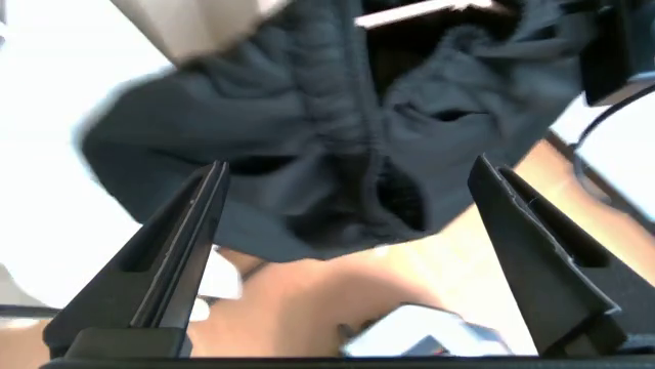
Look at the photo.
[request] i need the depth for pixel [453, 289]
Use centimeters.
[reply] 124.9
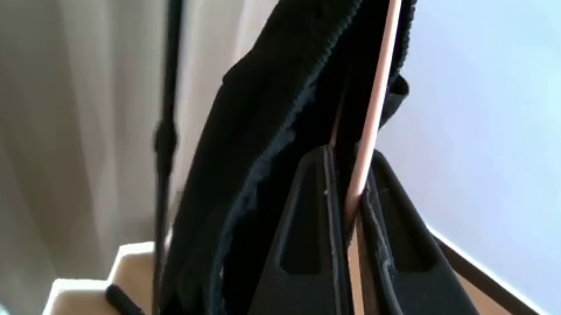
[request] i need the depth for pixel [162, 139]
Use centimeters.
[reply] 54.7
